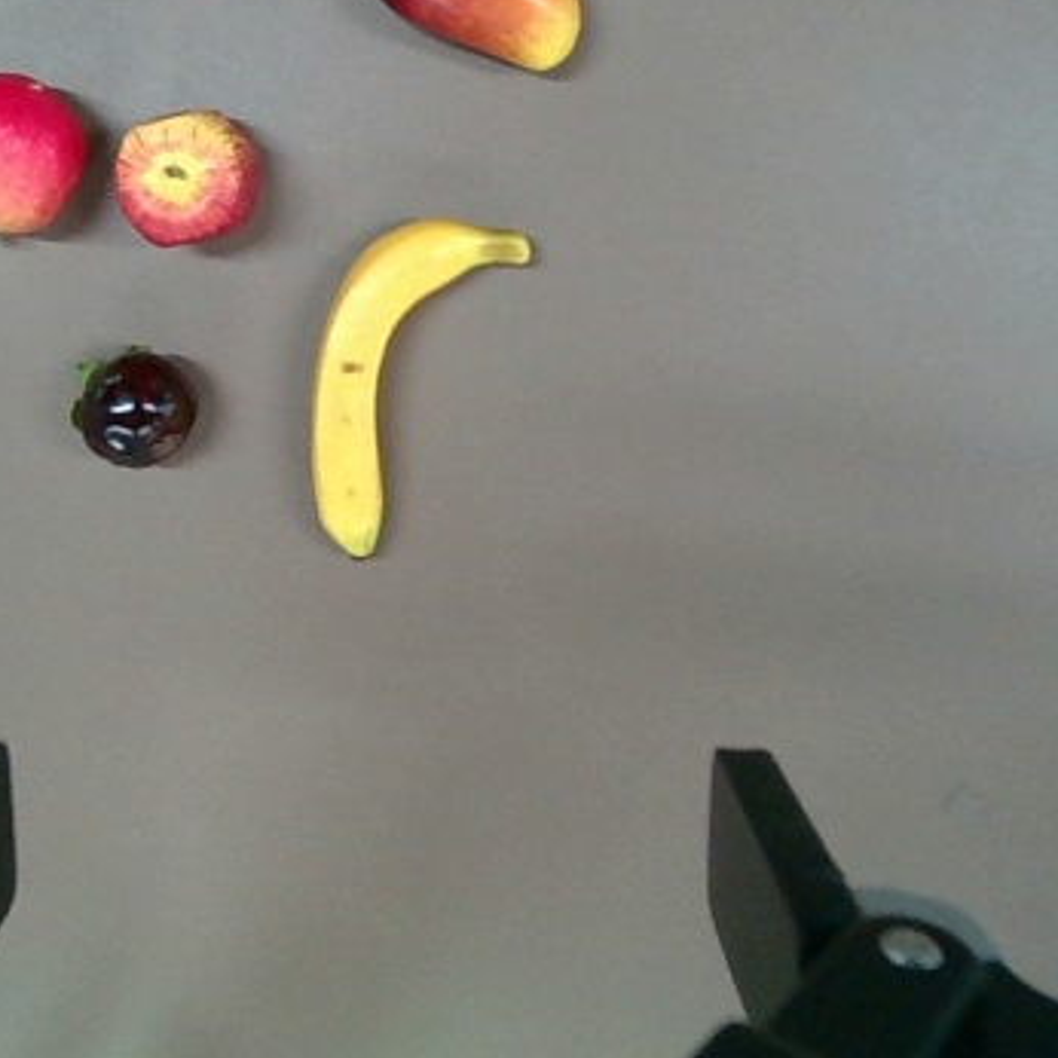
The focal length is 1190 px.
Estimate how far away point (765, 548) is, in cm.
64.7
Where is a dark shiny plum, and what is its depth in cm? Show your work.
Pixel: (136, 411)
Edges: (110, 462), (163, 355)
Apparent size = sqrt((163 - 110)^2 + (462 - 355)^2) = 119 px
True size: about 6.1 cm
Depth = focal length * true size / apparent size = 1190 * 6.1 / 119 = 61.0 cm
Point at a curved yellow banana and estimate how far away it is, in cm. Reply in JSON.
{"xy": [429, 255], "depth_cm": 60.1}
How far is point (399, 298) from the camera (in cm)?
60.2
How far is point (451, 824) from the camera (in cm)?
67.5
